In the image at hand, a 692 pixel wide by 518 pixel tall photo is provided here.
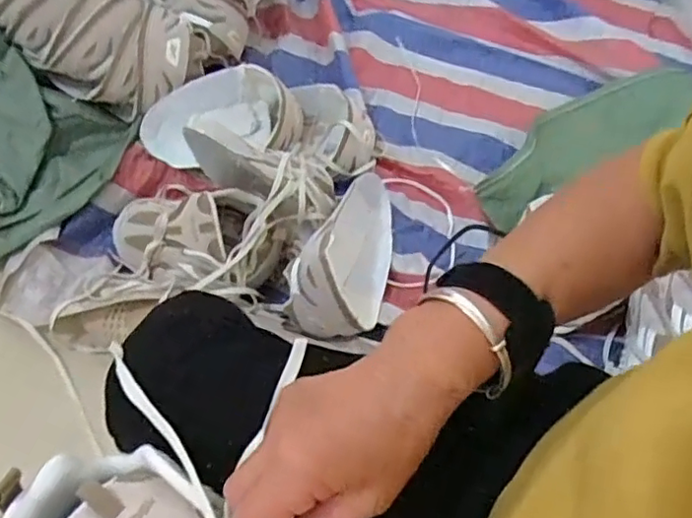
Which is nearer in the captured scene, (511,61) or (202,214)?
(202,214)

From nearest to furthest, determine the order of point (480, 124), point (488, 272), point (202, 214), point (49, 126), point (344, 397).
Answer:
point (344, 397) → point (488, 272) → point (202, 214) → point (49, 126) → point (480, 124)

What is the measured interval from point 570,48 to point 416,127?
14.22 inches

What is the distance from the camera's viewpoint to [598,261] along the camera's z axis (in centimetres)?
32.6

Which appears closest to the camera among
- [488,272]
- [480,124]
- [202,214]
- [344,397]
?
[344,397]

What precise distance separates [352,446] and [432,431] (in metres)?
0.041

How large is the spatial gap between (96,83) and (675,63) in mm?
1009

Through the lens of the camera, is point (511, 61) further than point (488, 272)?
Yes

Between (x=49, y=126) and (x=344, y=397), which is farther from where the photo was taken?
(x=49, y=126)

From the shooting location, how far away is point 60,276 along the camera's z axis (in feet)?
2.674

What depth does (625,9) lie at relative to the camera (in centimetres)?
122.4

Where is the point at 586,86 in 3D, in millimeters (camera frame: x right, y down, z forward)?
(435, -314, 1098)

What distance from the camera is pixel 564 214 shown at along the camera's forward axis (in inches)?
12.58

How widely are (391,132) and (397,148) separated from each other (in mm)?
97

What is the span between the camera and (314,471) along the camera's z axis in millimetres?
277

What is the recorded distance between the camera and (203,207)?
0.753 metres

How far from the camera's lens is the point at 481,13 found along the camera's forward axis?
1.137m

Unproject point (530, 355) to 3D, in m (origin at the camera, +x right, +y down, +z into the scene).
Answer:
(0.106, 0.055, 0.348)

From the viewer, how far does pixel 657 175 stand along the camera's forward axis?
316 millimetres

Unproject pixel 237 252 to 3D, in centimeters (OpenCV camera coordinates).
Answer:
(-13.6, -0.8, 75.4)

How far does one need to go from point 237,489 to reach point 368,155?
0.653 metres

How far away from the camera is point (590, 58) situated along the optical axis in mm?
1126

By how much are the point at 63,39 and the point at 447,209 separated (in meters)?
0.612
